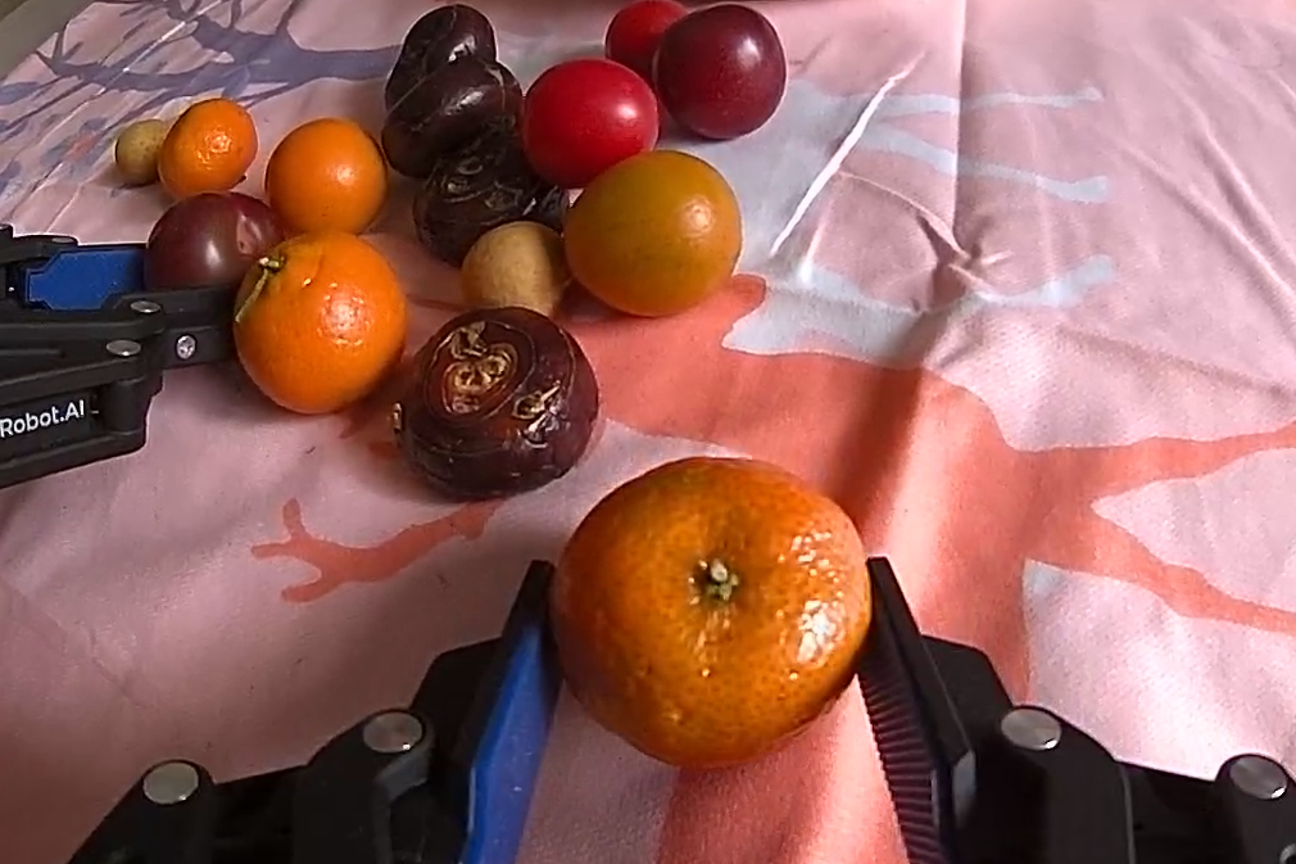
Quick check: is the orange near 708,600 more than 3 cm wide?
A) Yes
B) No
A)
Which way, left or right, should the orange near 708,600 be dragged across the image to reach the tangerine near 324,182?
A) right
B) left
B)
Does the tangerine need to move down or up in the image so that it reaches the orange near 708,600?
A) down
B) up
A)
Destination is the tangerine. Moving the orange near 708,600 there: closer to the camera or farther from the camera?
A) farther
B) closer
A)
